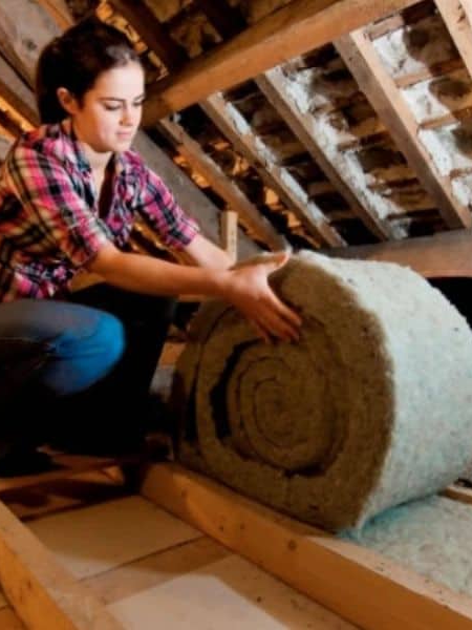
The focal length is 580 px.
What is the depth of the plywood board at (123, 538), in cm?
132.3
